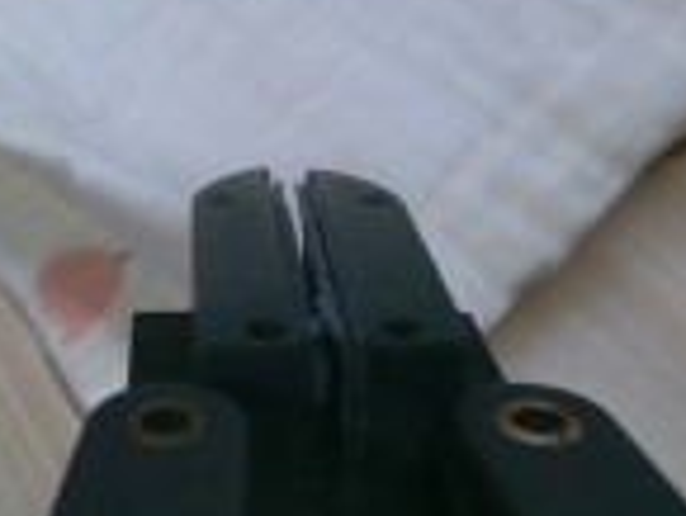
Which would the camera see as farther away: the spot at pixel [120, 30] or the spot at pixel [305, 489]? The spot at pixel [120, 30].
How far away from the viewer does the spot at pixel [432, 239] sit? 148 mm.
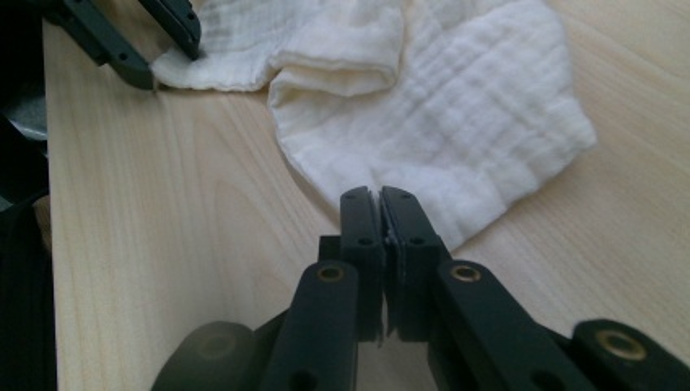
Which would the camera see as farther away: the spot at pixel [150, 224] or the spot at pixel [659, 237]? The spot at pixel [150, 224].
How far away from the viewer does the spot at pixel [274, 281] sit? 112 mm.
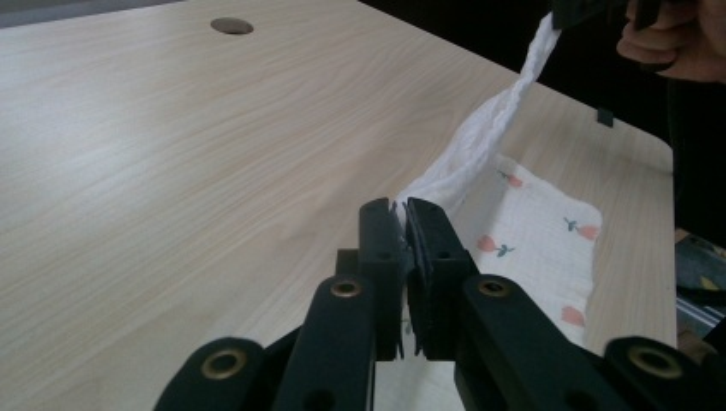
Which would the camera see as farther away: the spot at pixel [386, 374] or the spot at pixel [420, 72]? The spot at pixel [420, 72].
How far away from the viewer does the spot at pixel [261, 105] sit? 339 mm.
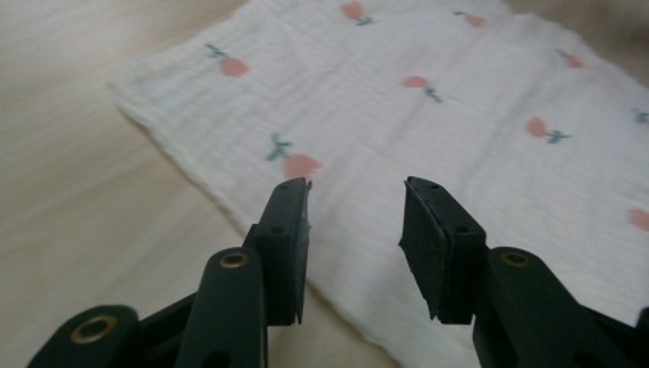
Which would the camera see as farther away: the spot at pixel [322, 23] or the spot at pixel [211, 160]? The spot at pixel [322, 23].
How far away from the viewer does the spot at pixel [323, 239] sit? 139 mm.
